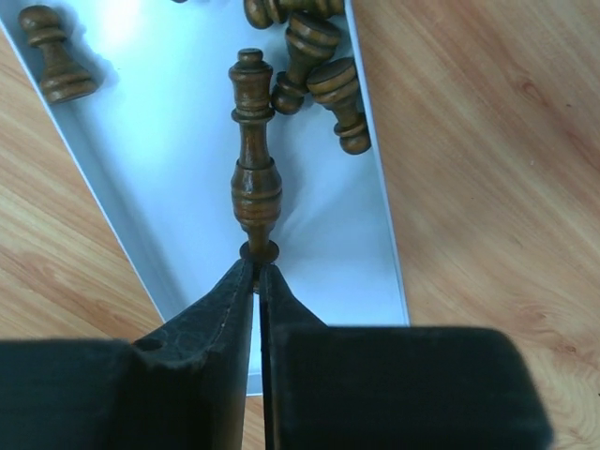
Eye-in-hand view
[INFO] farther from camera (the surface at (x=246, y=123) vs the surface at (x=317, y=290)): the surface at (x=317, y=290)
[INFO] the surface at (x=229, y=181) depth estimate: 146 mm
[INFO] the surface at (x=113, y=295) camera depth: 182 mm
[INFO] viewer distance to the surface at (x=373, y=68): 123 mm
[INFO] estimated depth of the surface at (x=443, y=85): 124 mm
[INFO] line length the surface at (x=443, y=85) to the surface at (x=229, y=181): 77 mm
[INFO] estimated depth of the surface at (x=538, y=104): 124 mm
